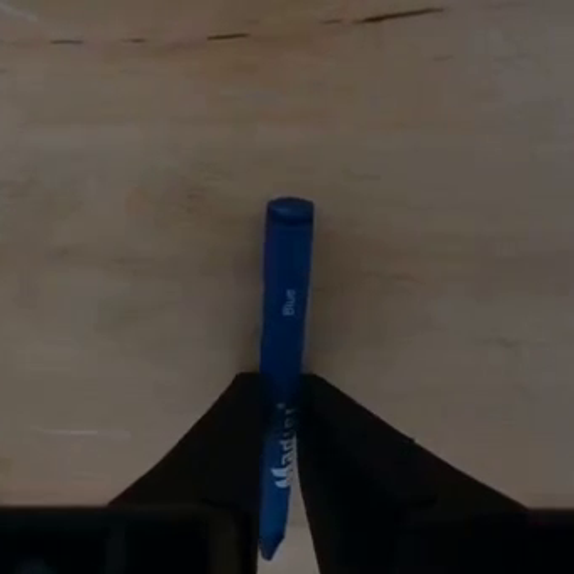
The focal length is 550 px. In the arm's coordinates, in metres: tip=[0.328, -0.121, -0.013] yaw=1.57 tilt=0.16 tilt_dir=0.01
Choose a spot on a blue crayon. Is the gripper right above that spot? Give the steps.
Blue crayon: pixel (285, 288)
Where the gripper would land: (285, 396)
Gap right in the image ≈ -0.001 m
Gap up in the image ≈ 0.029 m
Image right, in the arm's axes = (cos(yaw), sin(yaw)) = (cos(1.57), sin(1.57)) = (0.001, 1.000)
Image up, in the arm's axes = (-sin(yaw), cos(yaw)) = (-1.000, 0.001)
Move = gap right × image right + gap up × image up = -0.001 × (0.001, 1.000) + 0.029 × (-1.000, 0.001) = (-0.029, -0.001) m
Goal = tip + move = (0.328, -0.121) + (-0.029, -0.001) = (0.299, -0.122) m
Length of the move = √((-0.029)² + (-0.001)²) = 0.029 m
Lined up (within 0.02 m)? 0.029 ≥ 0.02, so no
